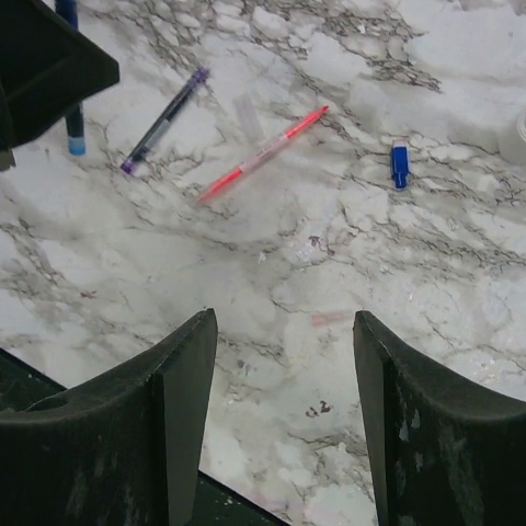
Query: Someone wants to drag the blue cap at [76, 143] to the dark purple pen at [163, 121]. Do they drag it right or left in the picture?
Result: right
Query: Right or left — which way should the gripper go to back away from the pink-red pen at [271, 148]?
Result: right
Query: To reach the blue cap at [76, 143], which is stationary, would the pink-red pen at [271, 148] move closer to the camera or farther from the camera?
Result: closer
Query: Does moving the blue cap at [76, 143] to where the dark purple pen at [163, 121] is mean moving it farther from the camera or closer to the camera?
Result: farther
